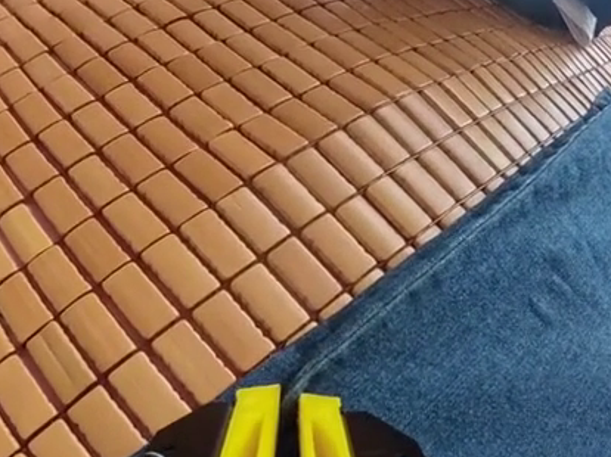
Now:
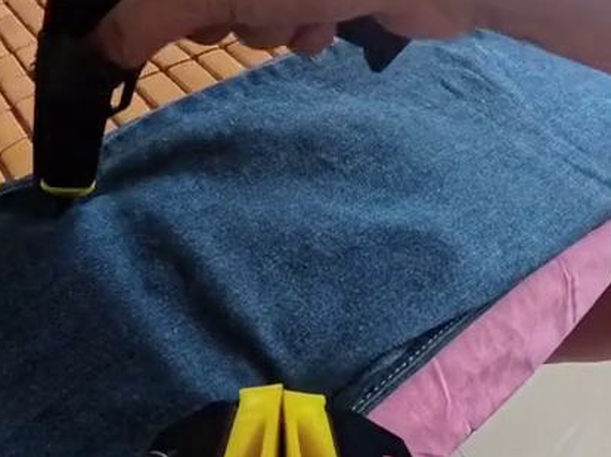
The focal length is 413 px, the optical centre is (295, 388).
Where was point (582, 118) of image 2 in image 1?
out of view
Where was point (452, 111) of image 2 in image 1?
[549, 360]
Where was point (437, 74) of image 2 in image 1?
[534, 296]
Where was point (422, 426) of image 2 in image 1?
out of view
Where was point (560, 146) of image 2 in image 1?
out of view
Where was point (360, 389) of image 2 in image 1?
out of view
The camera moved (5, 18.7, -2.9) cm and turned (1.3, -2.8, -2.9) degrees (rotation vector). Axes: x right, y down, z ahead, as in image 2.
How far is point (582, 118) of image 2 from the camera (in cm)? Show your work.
Match in image 1: out of view, so can't triangulate
Estimated depth: about 25.9 cm
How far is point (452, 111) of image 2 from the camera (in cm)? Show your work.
Match in image 1: (549, 360)
Lens distortion: too large to triangulate
Estimated depth: about 23.6 cm
